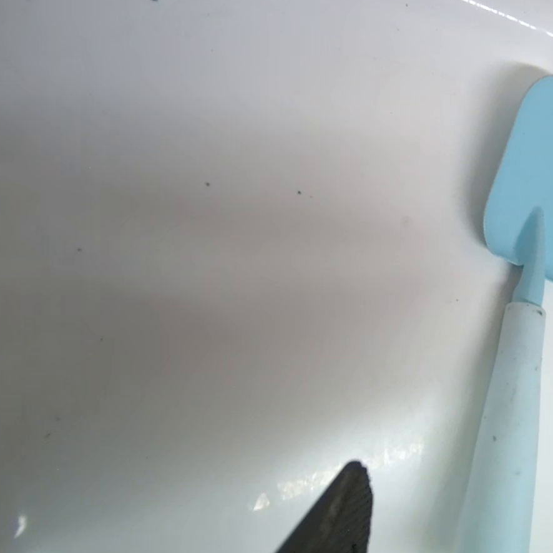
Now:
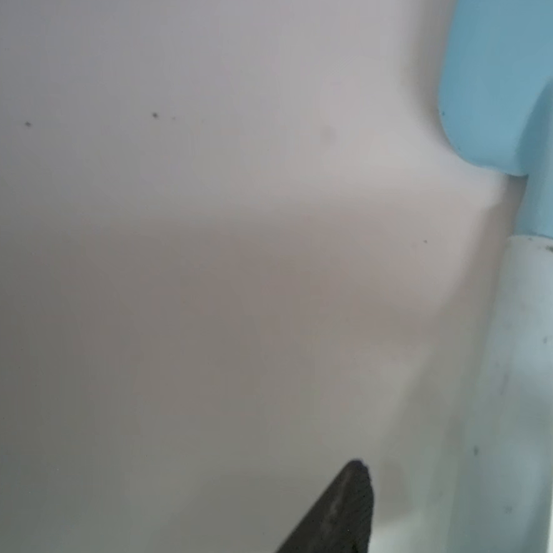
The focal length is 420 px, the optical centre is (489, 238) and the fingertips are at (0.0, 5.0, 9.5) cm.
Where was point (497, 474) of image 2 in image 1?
[508, 454]
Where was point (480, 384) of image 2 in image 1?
[492, 397]
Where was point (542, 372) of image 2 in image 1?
[534, 389]
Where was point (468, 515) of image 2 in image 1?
[490, 476]
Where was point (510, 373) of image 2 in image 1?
[516, 388]
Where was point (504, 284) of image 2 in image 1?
[511, 332]
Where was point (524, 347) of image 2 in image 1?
[524, 373]
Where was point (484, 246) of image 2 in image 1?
[493, 308]
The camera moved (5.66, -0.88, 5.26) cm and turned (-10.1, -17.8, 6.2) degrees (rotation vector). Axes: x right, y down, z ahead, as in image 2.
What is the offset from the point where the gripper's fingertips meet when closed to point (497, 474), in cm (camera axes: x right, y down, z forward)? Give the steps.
In image 1: (508, 454)
Lens distortion: small
With the camera's turn undone = (508, 454) rotated by (10.1, 17.8, -6.2) degrees = (659, 368)
Shift in x = 659 - 497 = 162 px
Pixels from centre = 659 - 489 = 170 px
Depth = (focal length * move right - pixels from centre * move ahead) / shift = (420 * 5.66 - 170 * 5.26) / 162 = (2377.2 - 894.2) / 162 = 1483 / 162 = 9.2 cm
Right of the camera ≈ 0.2 cm
Down from the camera ≈ 4.8 cm
Offset = (right, down, depth) - fingertips = (0.2, 4.8, 9.2) - (0.0, 5.0, 9.5) = (0.2, -0.2, -0.3) cm
Would closing now pinch that exact spot? yes
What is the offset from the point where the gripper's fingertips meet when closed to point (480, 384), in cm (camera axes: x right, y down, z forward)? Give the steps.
In image 1: (492, 397)
Lens distortion: small
With the camera's turn undone = (492, 397) rotated by (10.1, 17.8, -6.2) degrees = (637, 315)
Shift in x = 637 - 480 = 157 px
Pixels from centre = 637 - 489 = 148 px
Depth = (focal length * move right - pixels from centre * move ahead) / shift = (420 * 5.66 - 148 * 5.26) / 157 = (2377.2 - 778.48) / 157 = 1598.72 / 157 = 10.2 cm
Right of the camera ≈ -0.2 cm
Down from the camera ≈ 3.3 cm
Offset = (right, down, depth) - fingertips = (-0.2, 3.3, 10.2) - (0.0, 5.0, 9.5) = (-0.2, -1.7, 0.7) cm
Would closing now pinch that exact spot? maybe
